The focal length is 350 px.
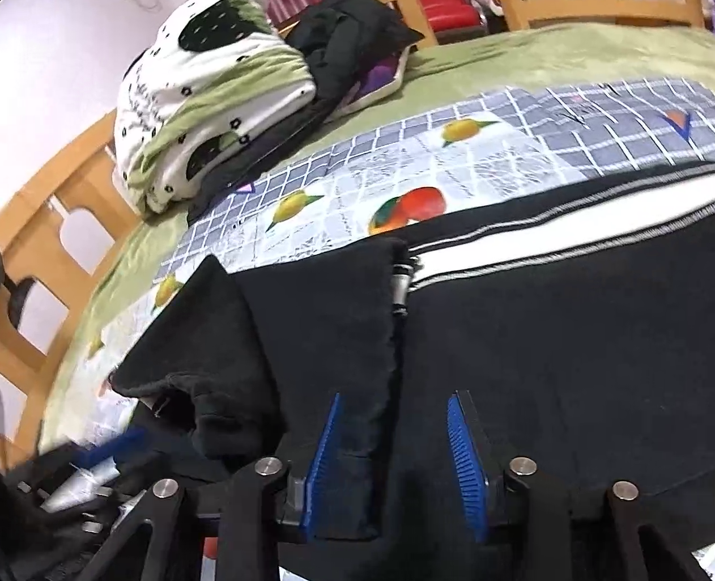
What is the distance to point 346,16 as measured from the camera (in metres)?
0.594

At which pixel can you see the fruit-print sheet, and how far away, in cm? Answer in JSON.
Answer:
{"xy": [332, 192], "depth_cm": 42.2}

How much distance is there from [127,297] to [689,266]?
2.669ft

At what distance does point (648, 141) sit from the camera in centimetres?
24.4

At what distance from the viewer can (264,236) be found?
430 millimetres

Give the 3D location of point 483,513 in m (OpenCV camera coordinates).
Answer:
(0.027, 0.050, 0.062)

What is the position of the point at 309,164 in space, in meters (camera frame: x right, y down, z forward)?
(-0.082, -0.206, 0.547)

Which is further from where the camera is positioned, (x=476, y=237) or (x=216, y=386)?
(x=476, y=237)

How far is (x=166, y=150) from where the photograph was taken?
63.8cm

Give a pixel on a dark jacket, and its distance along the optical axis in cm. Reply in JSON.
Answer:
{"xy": [349, 33], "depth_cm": 58.4}

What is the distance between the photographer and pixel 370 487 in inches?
6.35

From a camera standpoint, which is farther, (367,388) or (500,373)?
(367,388)

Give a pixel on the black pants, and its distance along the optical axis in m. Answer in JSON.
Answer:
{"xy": [587, 334], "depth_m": 0.163}

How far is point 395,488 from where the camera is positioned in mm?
163

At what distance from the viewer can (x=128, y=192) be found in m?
0.774

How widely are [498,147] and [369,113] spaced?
35.9 cm

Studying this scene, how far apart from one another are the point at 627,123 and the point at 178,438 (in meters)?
0.548

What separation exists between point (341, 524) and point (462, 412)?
0.106 m

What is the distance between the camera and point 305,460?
0.080m

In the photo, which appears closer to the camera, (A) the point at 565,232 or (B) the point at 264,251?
(A) the point at 565,232
